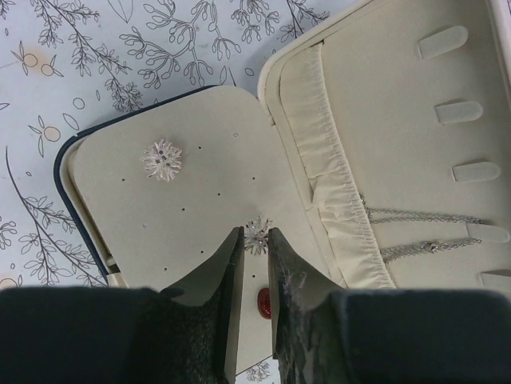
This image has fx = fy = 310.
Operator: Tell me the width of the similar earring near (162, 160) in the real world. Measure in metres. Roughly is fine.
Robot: 0.02 m
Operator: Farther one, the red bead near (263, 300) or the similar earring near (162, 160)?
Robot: The red bead.
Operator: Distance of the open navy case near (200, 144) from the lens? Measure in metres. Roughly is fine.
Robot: Depth: 0.16 m.
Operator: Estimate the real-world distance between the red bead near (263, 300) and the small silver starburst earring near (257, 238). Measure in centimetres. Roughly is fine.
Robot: roughly 4 cm
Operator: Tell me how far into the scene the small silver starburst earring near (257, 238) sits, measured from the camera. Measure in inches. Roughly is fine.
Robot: The depth is 7 in.
